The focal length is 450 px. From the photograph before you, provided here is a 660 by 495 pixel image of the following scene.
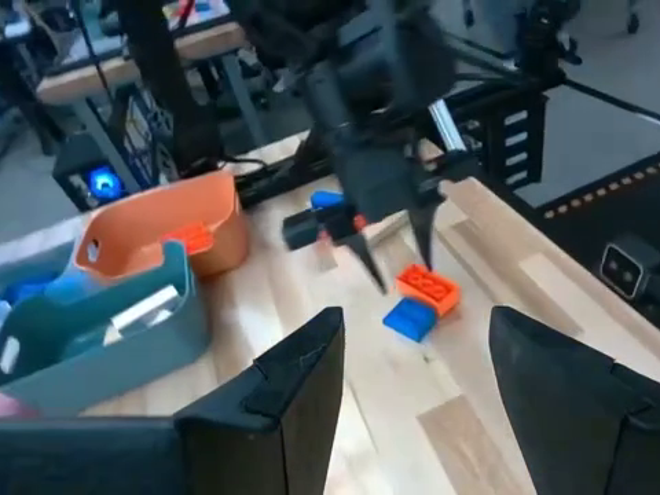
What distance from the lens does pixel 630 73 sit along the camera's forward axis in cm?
255.8

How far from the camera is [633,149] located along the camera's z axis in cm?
196.2

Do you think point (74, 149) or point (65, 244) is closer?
point (65, 244)

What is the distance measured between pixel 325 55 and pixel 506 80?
576 millimetres

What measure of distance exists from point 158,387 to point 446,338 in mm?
309

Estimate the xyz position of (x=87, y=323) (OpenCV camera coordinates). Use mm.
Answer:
(-299, 95, 581)

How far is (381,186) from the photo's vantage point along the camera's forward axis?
0.329 meters

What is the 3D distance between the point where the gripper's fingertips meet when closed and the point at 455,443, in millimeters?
297

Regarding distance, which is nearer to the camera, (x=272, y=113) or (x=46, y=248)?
(x=46, y=248)

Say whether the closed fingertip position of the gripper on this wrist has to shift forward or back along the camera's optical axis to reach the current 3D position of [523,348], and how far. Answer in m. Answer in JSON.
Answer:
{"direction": "back", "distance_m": 0.025}

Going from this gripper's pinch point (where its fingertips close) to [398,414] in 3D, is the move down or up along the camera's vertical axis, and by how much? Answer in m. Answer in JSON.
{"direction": "down", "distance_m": 0.129}

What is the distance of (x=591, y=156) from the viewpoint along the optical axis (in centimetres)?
201.8

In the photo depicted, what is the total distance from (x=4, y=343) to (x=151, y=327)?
18.3 centimetres

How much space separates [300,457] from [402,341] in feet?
1.295

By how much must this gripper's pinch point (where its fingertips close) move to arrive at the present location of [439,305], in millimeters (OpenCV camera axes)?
(90, 39, 336)

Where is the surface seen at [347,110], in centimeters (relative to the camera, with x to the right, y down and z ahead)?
(1.4, -10.7, 35.1)

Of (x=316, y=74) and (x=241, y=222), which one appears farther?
(x=241, y=222)

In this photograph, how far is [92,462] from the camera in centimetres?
3.8

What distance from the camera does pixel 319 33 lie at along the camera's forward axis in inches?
13.16

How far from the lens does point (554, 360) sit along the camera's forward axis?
0.071 metres

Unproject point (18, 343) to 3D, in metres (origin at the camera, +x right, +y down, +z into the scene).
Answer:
(-0.339, 0.105, 0.520)

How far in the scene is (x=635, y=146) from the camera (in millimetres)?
1977

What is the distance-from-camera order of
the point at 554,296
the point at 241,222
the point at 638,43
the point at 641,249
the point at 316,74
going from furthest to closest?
the point at 638,43, the point at 241,222, the point at 554,296, the point at 641,249, the point at 316,74

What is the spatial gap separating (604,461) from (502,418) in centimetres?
34.0

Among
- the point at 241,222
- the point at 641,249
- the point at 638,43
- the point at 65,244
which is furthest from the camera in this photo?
the point at 638,43

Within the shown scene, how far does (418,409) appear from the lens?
388mm

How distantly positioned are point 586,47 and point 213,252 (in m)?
3.452
